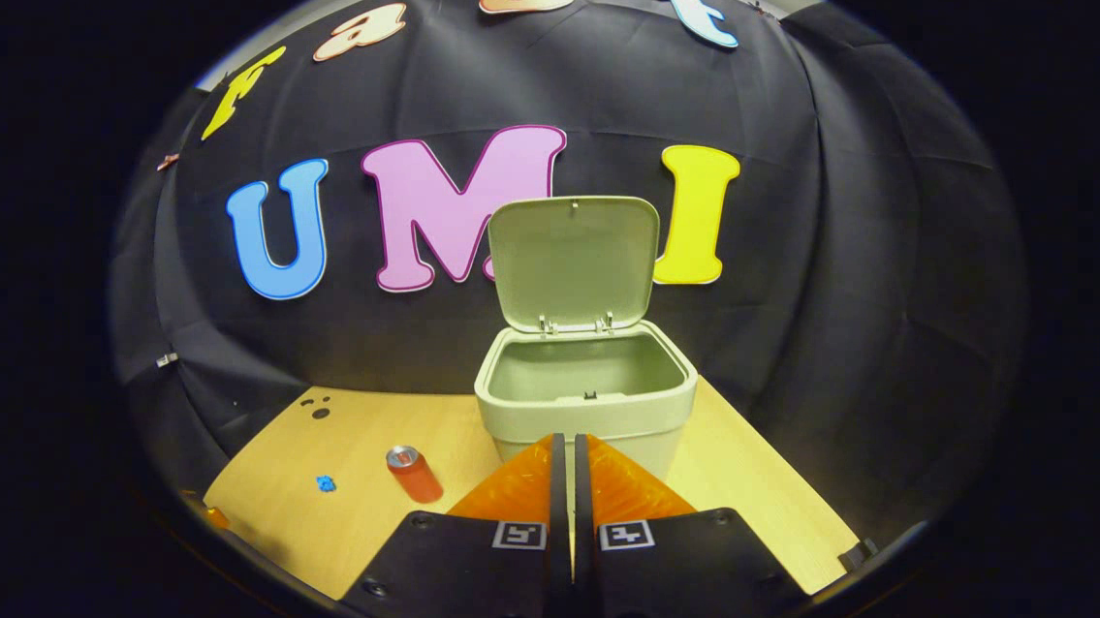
Is the lid at pixel (x=572, y=244) less broad than 0.1 m?
=> no
How do I get the lid at pixel (x=572, y=244) to the location of the orange-red pop can at pixel (x=408, y=464)? Answer in camera directions: left/right, up/down, forward/back. Roughly is fine.
=> left 0.22 m / down 0.33 m / back 0.01 m
